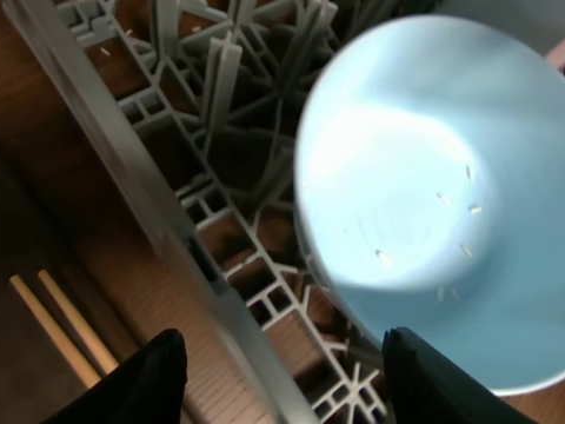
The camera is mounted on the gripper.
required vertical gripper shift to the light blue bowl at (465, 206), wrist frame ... 0.4 centimeters up.
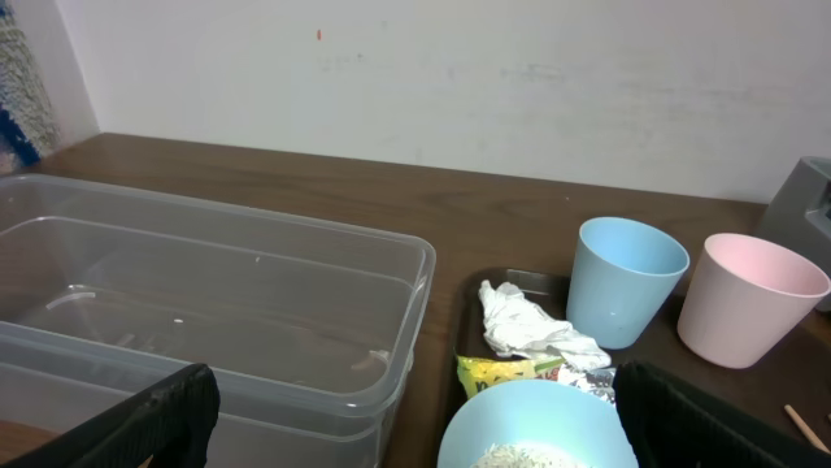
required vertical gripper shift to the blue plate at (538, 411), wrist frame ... 12.2 centimeters down.
